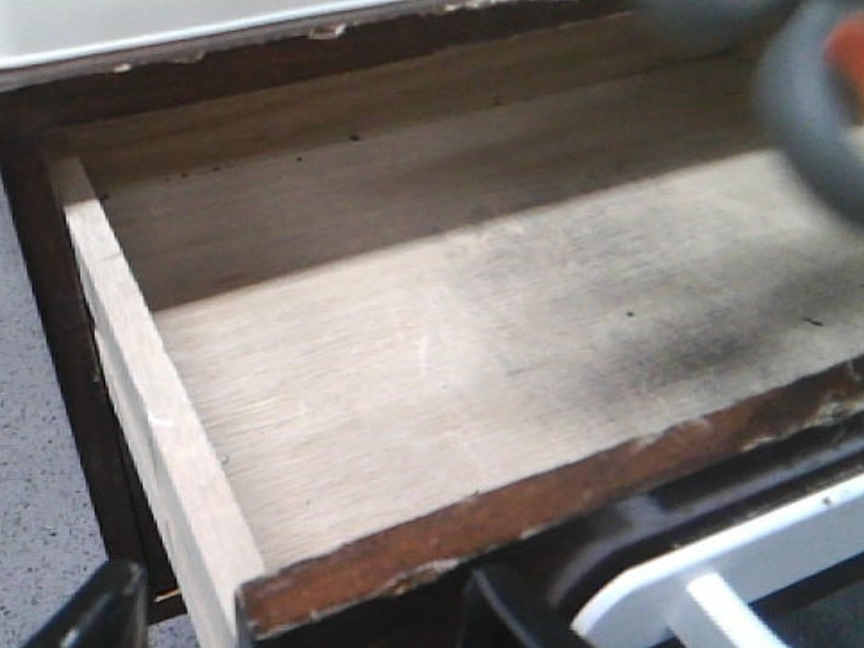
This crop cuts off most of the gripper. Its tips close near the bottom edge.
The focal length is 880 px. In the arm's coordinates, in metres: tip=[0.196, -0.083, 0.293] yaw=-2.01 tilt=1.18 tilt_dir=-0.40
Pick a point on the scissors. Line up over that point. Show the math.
Scissors: at (816, 63)
Where the gripper would land: (301, 624)
Offset right in the picture ≈ 0.089 m
Offset up in the picture ≈ 0.085 m
Picture right, in the arm's axes = (cos(yaw), sin(yaw)) = (cos(-2.01), sin(-2.01)) = (-0.425, -0.905)
Picture up, in the arm's axes = (-sin(yaw), cos(yaw)) = (0.905, -0.425)
Move = offset right · picture right + offset up · picture up = 0.089 · (-0.425, -0.905) + 0.085 · (0.905, -0.425) = (0.039, -0.117) m
New position = tip + move = (0.196, -0.083) + (0.039, -0.117) = (0.235, -0.200) m
Distance to move = √(0.039² + (-0.117)²) = 0.123 m
Lined up before moving (within 0.02 m)? 0.123 ≥ 0.02, so no
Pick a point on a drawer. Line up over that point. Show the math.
Drawer: at (436, 304)
Where the gripper would land: (301, 624)
Offset right in the picture ≈ 0.038 m
Offset up in the picture ≈ 0.153 m
Picture right, in the arm's axes = (cos(yaw), sin(yaw)) = (cos(-2.01), sin(-2.01)) = (-0.425, -0.905)
Picture up, in the arm's axes = (-sin(yaw), cos(yaw)) = (0.905, -0.425)
Move = offset right · picture right + offset up · picture up = 0.038 · (-0.425, -0.905) + 0.153 · (0.905, -0.425) = (0.122, -0.099) m
New position = tip + move = (0.196, -0.083) + (0.122, -0.099) = (0.318, -0.182) m
Distance to move = √(0.122² + (-0.099)²) = 0.157 m
Lined up before moving (within 0.02 m)? 0.157 ≥ 0.02, so no
